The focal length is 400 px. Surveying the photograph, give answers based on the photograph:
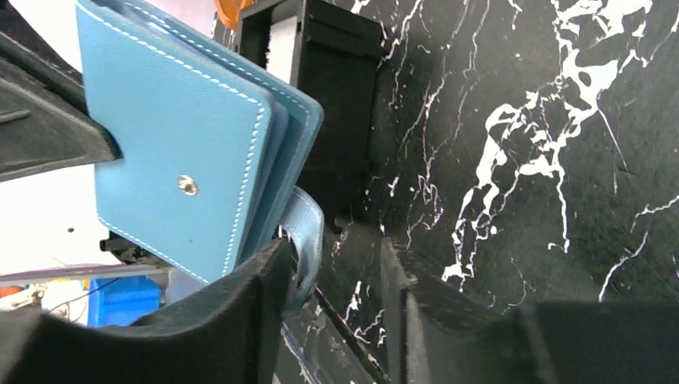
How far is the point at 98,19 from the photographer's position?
0.119 metres

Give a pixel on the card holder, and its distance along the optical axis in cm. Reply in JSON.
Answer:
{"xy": [184, 138], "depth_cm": 13.6}

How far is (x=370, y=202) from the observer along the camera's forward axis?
1.082ft

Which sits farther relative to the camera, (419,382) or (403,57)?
(403,57)

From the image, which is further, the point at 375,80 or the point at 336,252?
the point at 336,252

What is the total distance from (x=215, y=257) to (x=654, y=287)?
19.1 cm

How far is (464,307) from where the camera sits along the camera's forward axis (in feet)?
0.259

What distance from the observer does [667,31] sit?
17.2 centimetres

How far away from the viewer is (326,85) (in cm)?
29.6

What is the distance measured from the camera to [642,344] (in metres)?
0.031

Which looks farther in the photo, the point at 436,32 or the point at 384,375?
the point at 384,375

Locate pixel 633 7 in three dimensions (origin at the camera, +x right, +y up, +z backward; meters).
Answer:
(0.138, 0.087, -0.183)

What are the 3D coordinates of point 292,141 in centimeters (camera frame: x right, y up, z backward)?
(-1.5, 1.6, -13.0)

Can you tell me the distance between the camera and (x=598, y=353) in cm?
3.1

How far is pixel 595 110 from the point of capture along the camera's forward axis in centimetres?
19.4

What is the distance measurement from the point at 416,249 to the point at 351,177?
0.261ft

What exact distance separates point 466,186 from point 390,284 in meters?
0.168

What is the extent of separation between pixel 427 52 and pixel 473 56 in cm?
4.2
